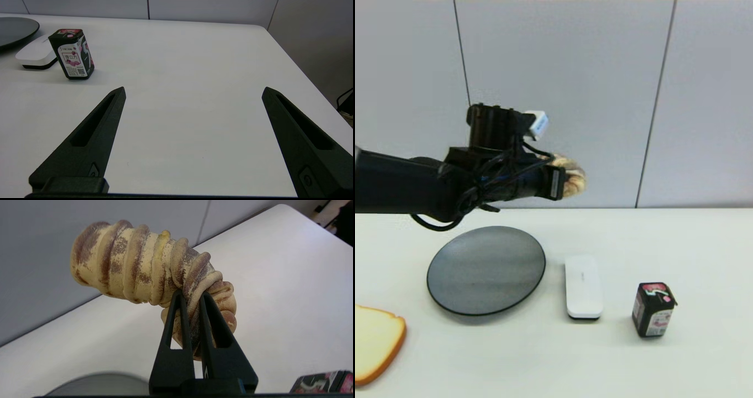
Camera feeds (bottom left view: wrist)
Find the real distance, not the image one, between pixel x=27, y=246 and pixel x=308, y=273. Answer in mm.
roughly 515 millimetres
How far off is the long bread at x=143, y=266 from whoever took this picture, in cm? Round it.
roughly 11 centimetres
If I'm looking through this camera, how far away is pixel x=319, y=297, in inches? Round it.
roughly 15 inches
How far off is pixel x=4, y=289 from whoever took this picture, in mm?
roughly 205 millimetres
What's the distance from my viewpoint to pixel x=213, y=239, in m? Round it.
roughly 0.43 metres
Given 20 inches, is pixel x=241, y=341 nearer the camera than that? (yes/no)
yes
